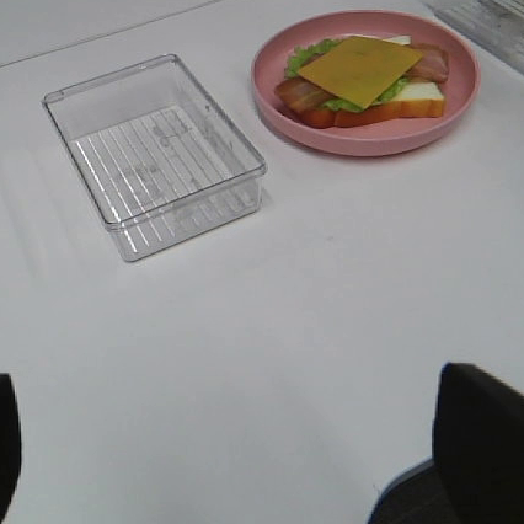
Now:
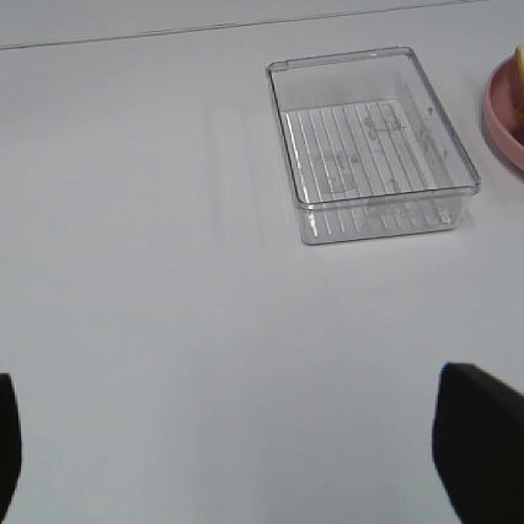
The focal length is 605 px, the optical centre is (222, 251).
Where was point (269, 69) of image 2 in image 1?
[45, 101]
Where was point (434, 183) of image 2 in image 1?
[230, 173]
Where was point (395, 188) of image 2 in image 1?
[197, 186]
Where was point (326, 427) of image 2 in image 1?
[192, 429]
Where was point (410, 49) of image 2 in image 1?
[174, 56]
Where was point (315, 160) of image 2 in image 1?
[116, 179]
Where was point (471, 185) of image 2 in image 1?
[259, 166]
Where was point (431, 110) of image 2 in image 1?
[208, 107]
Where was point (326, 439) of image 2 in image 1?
[195, 440]
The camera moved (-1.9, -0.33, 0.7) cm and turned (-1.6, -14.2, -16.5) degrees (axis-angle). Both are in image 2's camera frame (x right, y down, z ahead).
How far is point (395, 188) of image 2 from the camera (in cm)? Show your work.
Same point in image 1: (197, 186)
Lens distortion: small
Corrected for the turn = (197, 186) rotated by (1.6, 14.2, 16.5) degrees = (370, 185)
Parallax in x = 370 - 395 = -25 px
Pixels from centre = 370 - 222 = 148 px
Depth = (focal length * move right - pixels from centre * move ahead) / parallax = (605 * (-1.9) - 148 * 0.7) / (-25) = (-1149.5 - 103.6) / (-25) = -1253.1 / (-25) = 50.1 cm
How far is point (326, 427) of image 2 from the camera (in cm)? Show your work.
Same point in image 1: (192, 429)
Lens distortion: small
Corrected for the turn = (192, 429) rotated by (1.6, 14.2, 16.5) degrees = (294, 418)
Parallax in x = 294 - 326 = -32 px
Pixels from centre = 294 - 222 = 72 px
Depth = (focal length * move right - pixels from centre * move ahead) / parallax = (605 * (-1.9) - 72 * 0.7) / (-32) = (-1149.5 - 50.4) / (-32) = -1199.9 / (-32) = 37.5 cm
